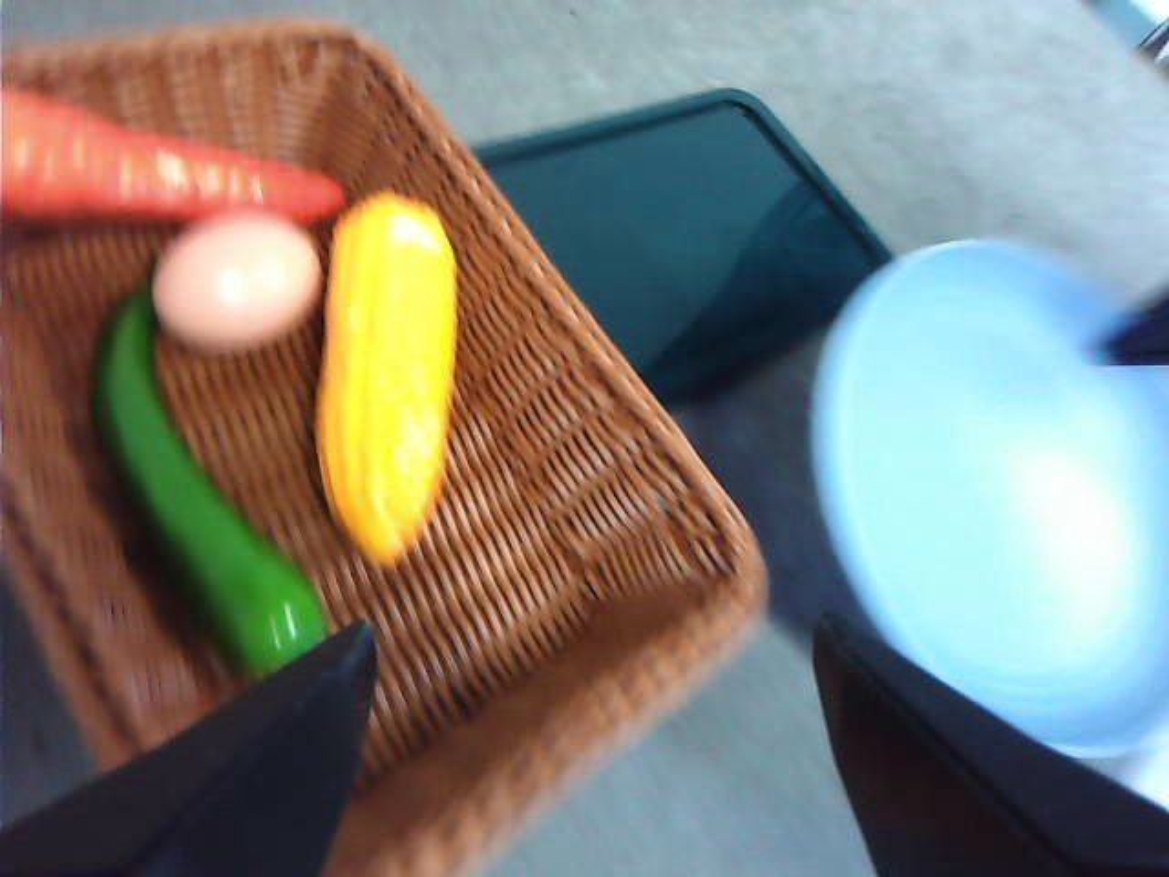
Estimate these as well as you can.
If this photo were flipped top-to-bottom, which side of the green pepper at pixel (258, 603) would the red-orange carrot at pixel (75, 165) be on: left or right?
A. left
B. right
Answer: A
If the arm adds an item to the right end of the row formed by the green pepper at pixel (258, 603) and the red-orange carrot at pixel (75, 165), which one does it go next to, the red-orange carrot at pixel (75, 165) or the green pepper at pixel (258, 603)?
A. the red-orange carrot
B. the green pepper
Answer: B
